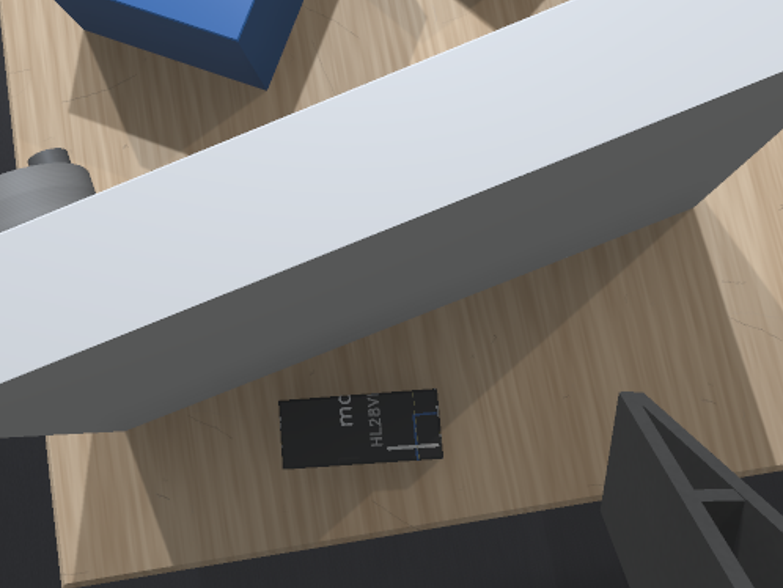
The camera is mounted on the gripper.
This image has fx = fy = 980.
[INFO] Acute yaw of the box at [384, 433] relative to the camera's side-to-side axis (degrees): 5
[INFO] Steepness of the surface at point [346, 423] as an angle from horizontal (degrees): 0
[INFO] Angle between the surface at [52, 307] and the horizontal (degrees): 0
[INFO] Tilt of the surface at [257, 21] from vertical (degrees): 0
